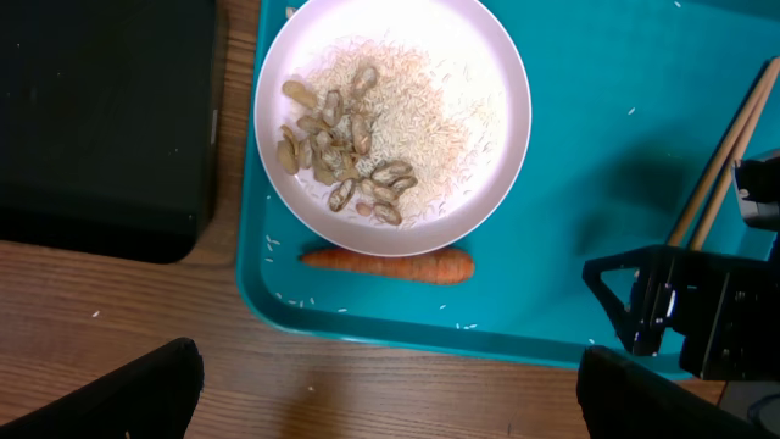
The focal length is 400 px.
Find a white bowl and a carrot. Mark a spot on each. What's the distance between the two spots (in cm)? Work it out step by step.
White bowl: pixel (440, 24), depth ≈ 26.7 cm
Carrot: pixel (443, 267), depth ≈ 28.9 cm
Offset in the image plane ≈ 16.7 cm
Depth offset = 28.9 − 26.7 = 2.2 cm
Straight-line distance = √(offset in the image plane² + depth offset²) = √(16.7² + 2.2²) = 16.8 cm
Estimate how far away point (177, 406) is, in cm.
8.6
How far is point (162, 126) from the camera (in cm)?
27.6
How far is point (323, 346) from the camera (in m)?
0.328
